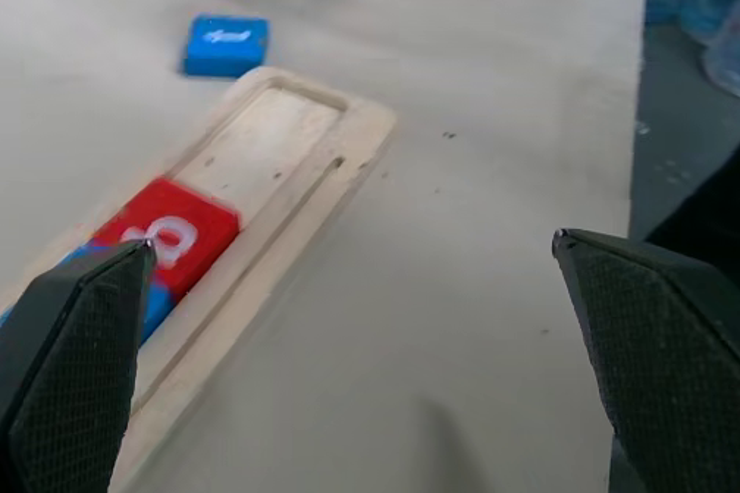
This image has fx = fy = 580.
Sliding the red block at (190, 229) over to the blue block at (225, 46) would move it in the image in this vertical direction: up.
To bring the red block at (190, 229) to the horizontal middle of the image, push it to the right.
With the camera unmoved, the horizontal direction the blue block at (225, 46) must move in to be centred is right.
